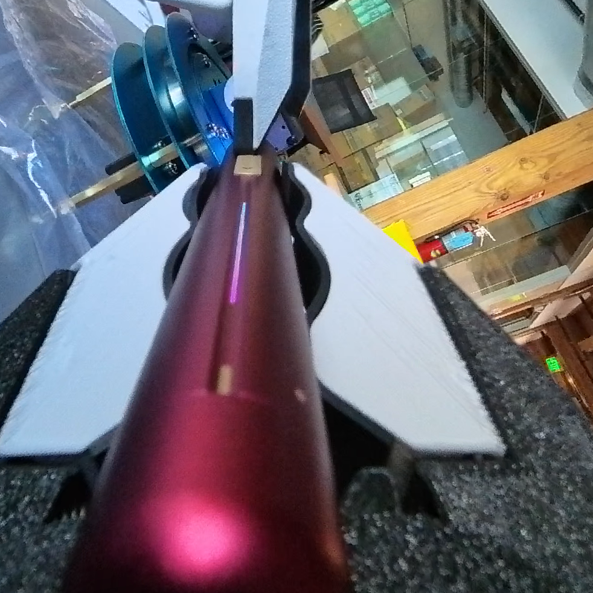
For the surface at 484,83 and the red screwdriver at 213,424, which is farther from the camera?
The surface at 484,83.
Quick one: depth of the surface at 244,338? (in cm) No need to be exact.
6 cm.
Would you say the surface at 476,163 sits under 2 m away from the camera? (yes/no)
No.
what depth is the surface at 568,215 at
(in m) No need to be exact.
4.13 m.
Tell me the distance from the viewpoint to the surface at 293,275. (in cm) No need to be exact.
8 cm.
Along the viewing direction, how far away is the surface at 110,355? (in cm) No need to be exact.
8 cm.
